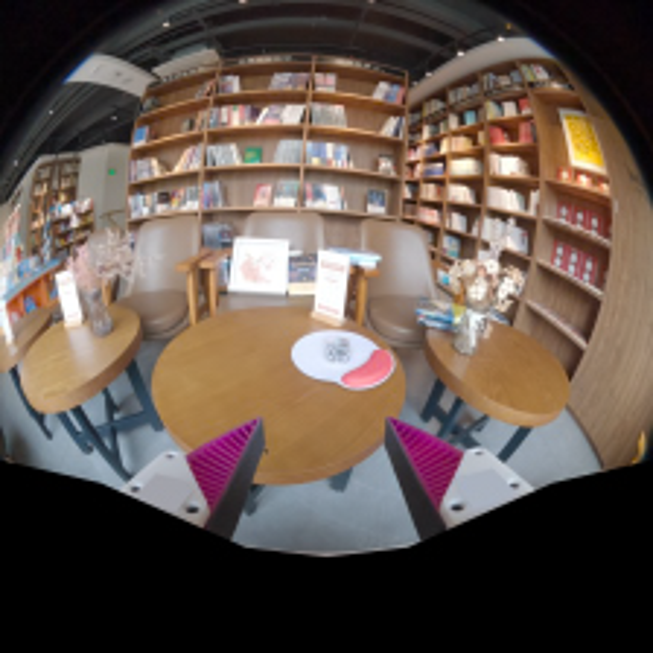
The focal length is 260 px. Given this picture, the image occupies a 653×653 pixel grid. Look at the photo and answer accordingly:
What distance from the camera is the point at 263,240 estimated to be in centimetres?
125.5

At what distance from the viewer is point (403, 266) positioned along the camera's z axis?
56.33 inches

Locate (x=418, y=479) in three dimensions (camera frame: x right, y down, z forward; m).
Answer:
(0.038, 0.063, 0.086)

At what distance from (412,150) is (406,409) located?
430.8 centimetres

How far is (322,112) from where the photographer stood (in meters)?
1.580

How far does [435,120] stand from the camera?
260.2 cm

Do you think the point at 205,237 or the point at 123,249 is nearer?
the point at 123,249

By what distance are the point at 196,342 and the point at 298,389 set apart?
32.4 cm

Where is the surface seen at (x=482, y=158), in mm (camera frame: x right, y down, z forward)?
(1853, -1984, 2085)

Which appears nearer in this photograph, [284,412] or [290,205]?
[284,412]

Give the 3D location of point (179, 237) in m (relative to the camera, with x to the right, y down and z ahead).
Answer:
(-0.835, -0.498, 1.208)

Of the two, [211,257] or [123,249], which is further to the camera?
[211,257]

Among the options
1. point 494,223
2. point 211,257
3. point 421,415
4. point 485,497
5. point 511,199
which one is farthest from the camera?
point 494,223

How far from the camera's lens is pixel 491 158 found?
5.710ft

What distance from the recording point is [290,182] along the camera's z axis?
1911 mm

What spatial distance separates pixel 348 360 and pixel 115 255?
28.71 inches

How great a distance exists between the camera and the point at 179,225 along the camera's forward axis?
3.942ft

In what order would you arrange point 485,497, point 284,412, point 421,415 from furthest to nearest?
1. point 421,415
2. point 284,412
3. point 485,497

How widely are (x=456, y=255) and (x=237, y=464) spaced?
141.54 inches

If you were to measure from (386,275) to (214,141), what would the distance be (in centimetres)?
201.4

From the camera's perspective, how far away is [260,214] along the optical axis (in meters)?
1.297

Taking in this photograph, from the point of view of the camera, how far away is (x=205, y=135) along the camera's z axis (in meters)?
1.509

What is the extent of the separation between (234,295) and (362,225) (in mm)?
801
